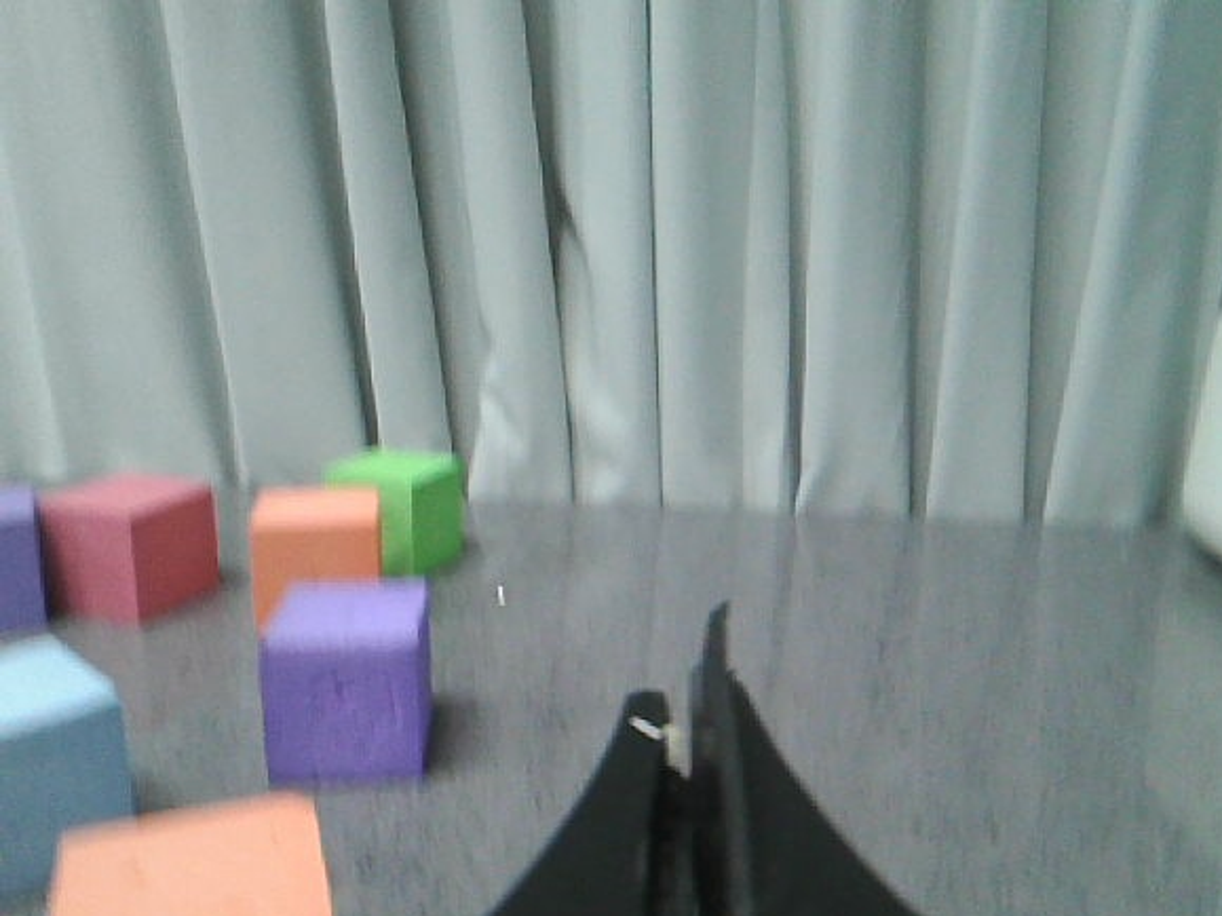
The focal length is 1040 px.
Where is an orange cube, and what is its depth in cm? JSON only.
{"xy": [191, 908], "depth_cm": 25.1}
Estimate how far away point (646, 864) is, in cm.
8.0
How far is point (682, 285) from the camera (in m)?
0.757
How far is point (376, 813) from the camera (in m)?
0.395
